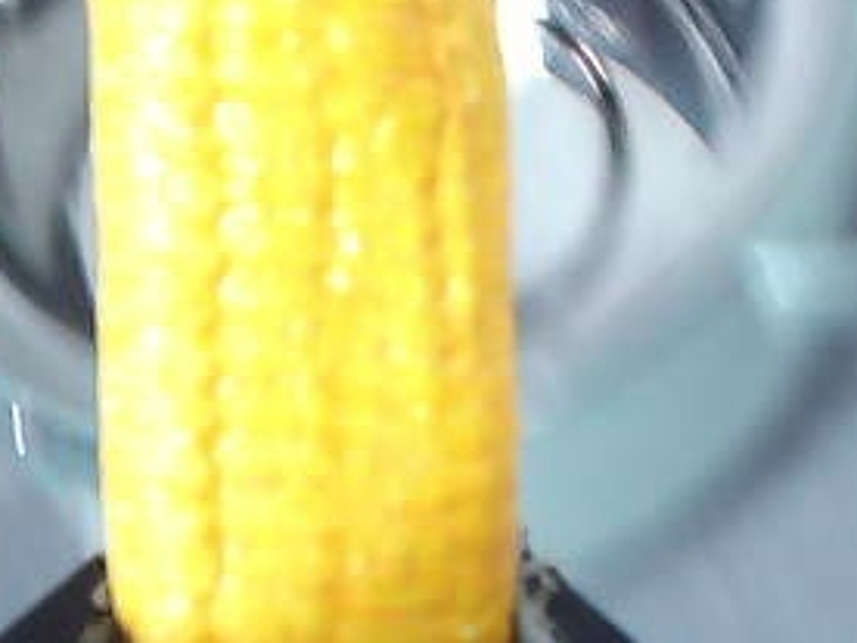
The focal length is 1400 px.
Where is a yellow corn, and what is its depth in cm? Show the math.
Location: (302, 268)
Edge pixels: (99, 326), (515, 325)
Apparent size = sqrt((515 - 99)**2 + (326 - 325)**2) = 416 px
Physical size ~ 3.3 cm
Distance from the camera = focal length * physical size / apparent size = 1400 * 3.3 / 416 = 11.1 cm
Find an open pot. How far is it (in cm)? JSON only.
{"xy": [681, 110], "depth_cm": 40.8}
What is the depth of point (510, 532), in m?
0.112
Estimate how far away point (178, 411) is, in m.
0.106
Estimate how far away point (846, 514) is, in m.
0.381
